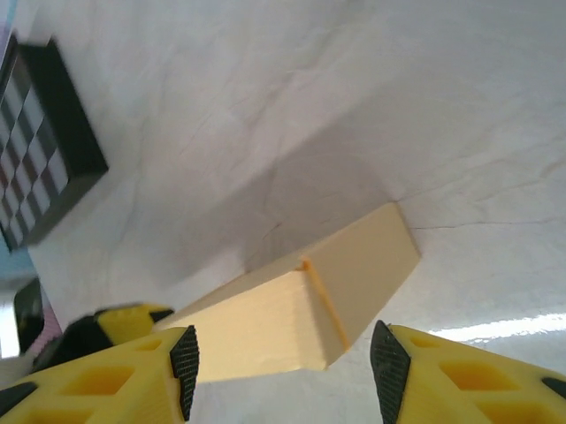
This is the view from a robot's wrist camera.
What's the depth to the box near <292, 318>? 14.5 cm
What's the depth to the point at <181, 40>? 29.4 cm
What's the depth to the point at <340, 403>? 28.2 cm
